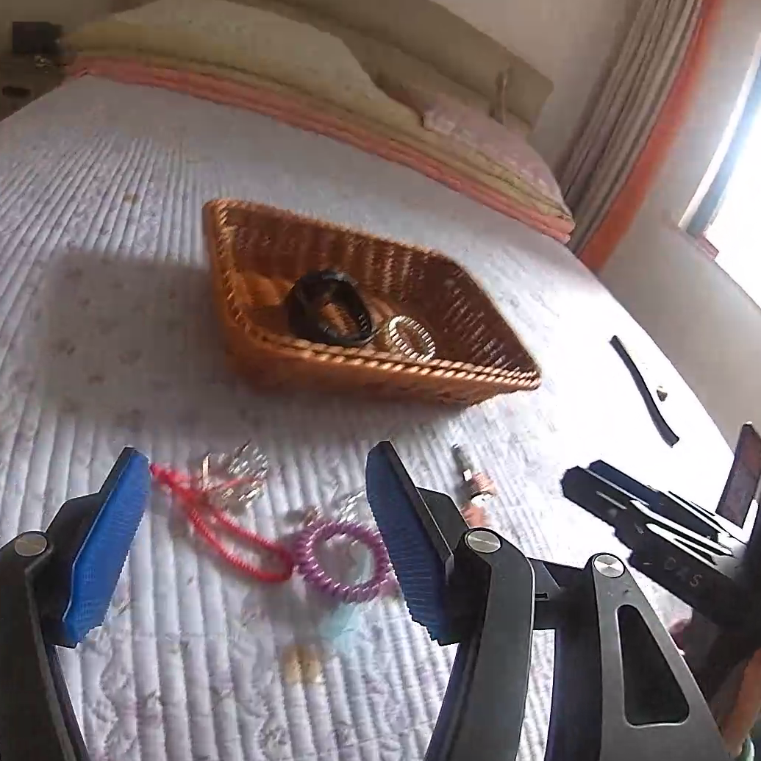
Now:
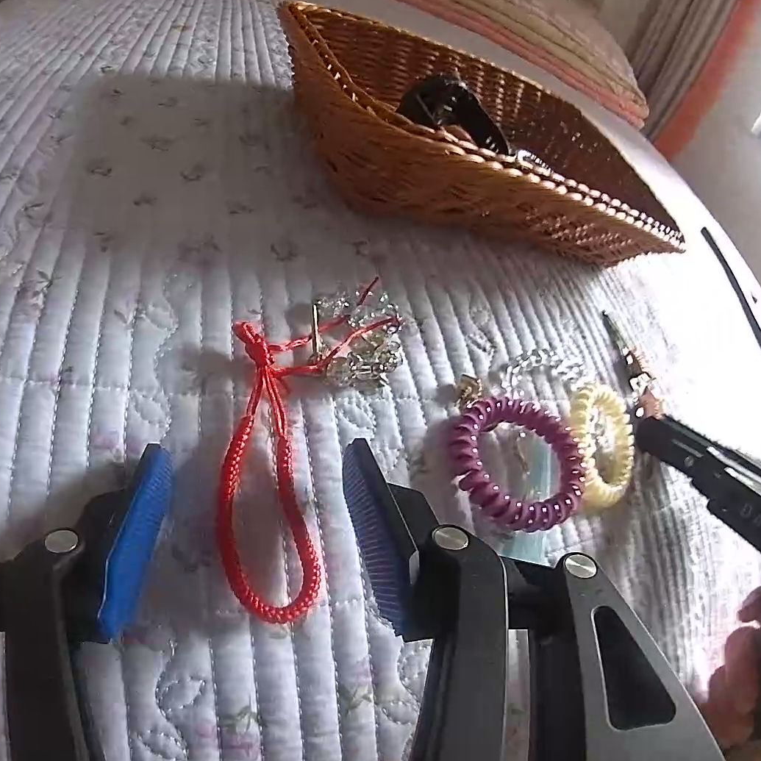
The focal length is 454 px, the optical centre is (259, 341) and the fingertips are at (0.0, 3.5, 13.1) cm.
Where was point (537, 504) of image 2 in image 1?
[359, 587]
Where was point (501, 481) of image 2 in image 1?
[333, 572]
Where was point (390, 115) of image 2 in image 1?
[260, 333]
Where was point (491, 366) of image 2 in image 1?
[334, 496]
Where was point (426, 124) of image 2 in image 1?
[294, 328]
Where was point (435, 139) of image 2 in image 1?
[291, 349]
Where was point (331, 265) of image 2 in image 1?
[222, 428]
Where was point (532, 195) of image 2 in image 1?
[372, 375]
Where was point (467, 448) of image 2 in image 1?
[305, 551]
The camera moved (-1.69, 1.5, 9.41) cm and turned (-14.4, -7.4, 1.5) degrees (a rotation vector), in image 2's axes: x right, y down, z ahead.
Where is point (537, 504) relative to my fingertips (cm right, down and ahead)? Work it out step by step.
In image 1: (359, 587)
Lens distortion: too large to triangulate
Depth by eye ≈ 12.1 cm
Right of the camera ≈ 9.1 cm
Down from the camera ≈ 5.3 cm
Offset = (right, down, depth) - fingertips = (9.1, 5.3, 12.1) - (0.0, 3.5, 13.1) = (9.1, 1.8, -1.0) cm
Between the fingers? no
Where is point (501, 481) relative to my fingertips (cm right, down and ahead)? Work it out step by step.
In image 1: (333, 572)
Lens distortion: too large to triangulate
Depth by eye ≈ 14.3 cm
Right of the camera ≈ 8.8 cm
Down from the camera ≈ 5.1 cm
Offset = (right, down, depth) - fingertips = (8.8, 5.1, 14.3) - (0.0, 3.5, 13.1) = (8.8, 1.6, 1.2) cm
Between the fingers? no
